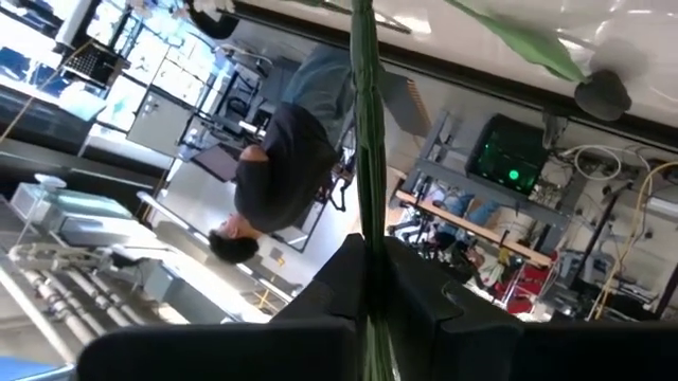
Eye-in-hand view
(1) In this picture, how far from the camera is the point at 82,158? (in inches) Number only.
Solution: 166.7
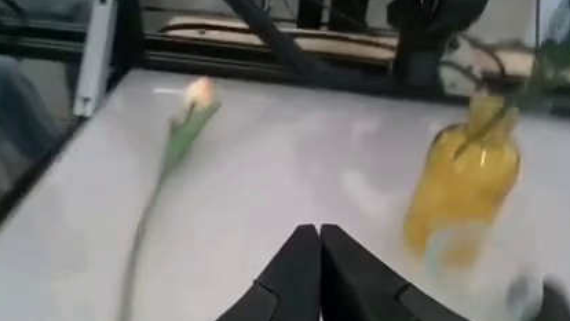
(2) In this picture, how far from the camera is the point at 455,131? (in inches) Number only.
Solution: 13.0
